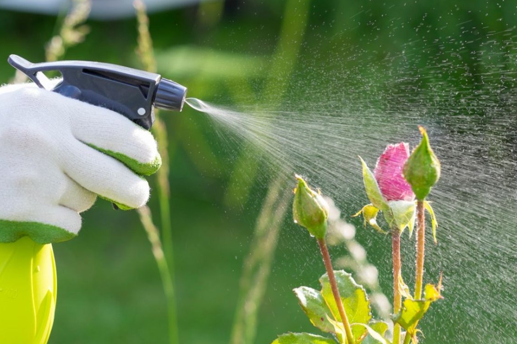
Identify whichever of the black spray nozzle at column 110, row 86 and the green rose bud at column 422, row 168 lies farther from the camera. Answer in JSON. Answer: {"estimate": "black spray nozzle"}
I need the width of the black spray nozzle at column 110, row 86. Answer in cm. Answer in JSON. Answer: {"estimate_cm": 2.7}
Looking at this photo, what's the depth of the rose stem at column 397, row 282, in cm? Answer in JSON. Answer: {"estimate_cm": 62.1}
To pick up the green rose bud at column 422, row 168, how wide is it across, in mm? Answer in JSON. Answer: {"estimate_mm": 18}
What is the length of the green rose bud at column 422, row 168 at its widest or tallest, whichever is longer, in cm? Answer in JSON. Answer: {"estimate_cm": 3.6}
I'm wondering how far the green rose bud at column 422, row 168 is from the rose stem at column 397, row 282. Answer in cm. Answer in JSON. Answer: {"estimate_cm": 7.5}
